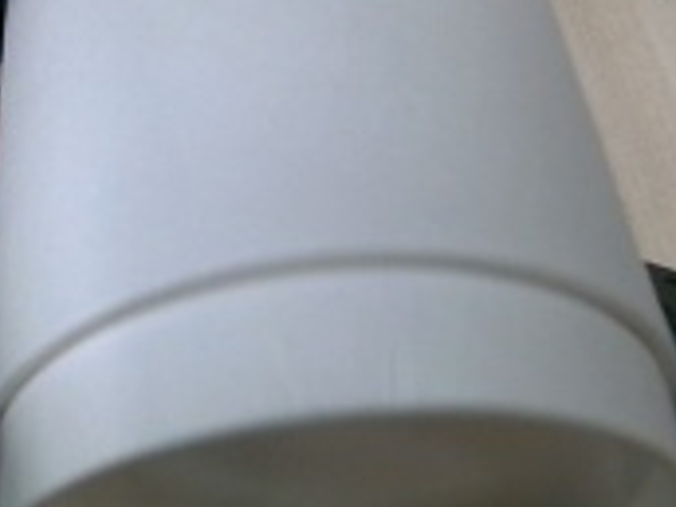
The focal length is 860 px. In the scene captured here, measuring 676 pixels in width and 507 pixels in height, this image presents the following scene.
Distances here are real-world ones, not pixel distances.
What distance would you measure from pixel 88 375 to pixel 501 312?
0.095 ft

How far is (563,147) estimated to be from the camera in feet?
0.242

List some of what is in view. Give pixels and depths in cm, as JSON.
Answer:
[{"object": "cup", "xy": [312, 178], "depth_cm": 6.2}]

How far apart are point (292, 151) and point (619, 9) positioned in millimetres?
148

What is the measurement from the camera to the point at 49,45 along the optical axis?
0.251 ft

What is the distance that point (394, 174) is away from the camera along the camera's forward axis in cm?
6.3

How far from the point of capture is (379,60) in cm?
6.9

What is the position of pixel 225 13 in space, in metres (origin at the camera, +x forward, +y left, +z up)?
(0.070, 0.009, 0.020)

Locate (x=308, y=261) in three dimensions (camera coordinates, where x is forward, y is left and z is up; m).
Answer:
(0.059, 0.002, -0.001)

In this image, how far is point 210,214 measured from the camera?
6.1 centimetres

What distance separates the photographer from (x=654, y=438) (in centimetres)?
6.7

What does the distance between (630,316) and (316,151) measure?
0.089ft

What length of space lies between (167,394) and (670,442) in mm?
39

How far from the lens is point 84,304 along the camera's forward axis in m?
0.060

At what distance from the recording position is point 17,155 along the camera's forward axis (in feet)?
0.244
